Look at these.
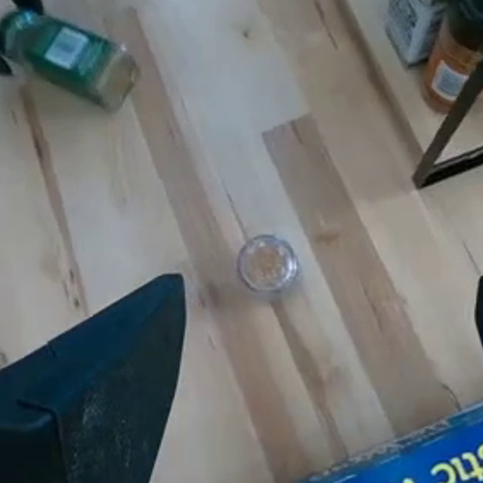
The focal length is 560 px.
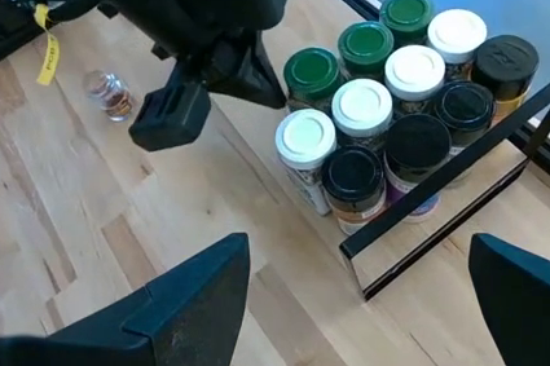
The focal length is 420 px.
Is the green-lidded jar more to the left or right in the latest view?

right

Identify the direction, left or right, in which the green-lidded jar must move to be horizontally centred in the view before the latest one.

right

